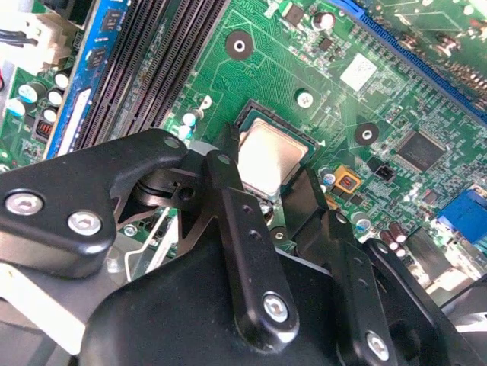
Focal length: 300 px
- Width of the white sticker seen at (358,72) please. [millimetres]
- That'd be about 13 mm.
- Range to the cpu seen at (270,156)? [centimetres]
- The cpu seen at (270,156) sits about 14.9 cm away.
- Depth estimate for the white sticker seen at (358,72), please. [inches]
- Maybe 5.3 in.
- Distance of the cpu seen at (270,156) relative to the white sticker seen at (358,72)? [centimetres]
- roughly 5.5 cm
